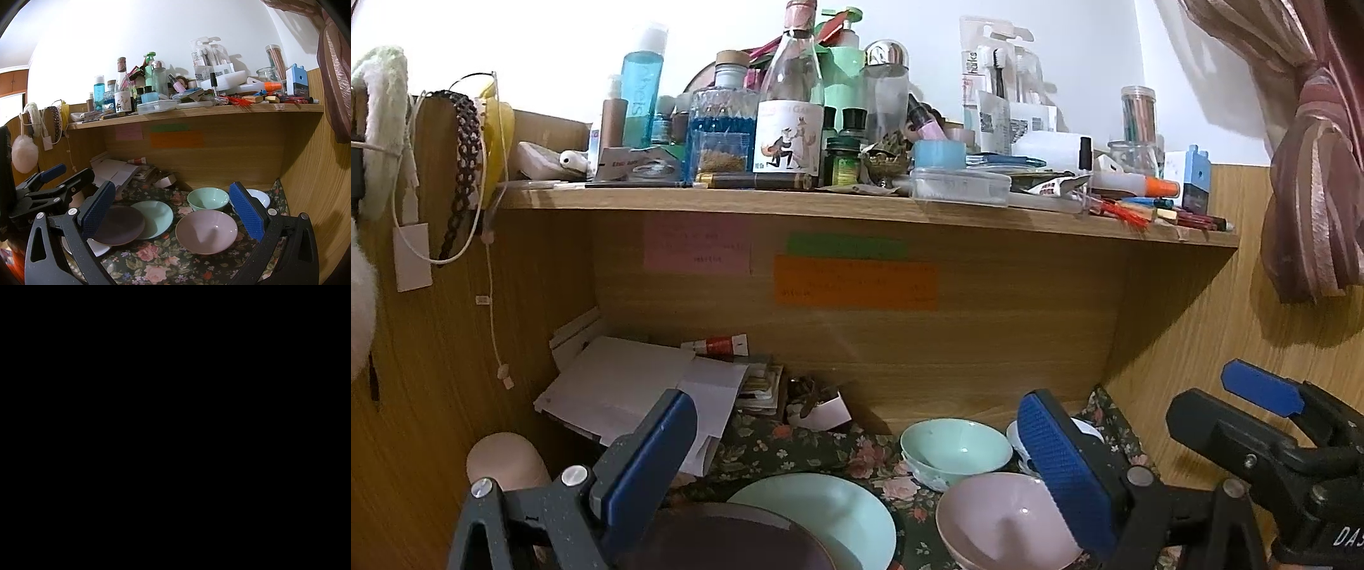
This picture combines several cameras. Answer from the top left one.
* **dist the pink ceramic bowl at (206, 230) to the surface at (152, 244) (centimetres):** 15.9
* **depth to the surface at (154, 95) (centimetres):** 25.3
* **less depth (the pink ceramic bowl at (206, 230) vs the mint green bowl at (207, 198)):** pink ceramic bowl
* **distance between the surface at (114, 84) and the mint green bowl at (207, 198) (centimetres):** 51.4
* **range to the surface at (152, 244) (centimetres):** 30.0
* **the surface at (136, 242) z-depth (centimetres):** 30.7
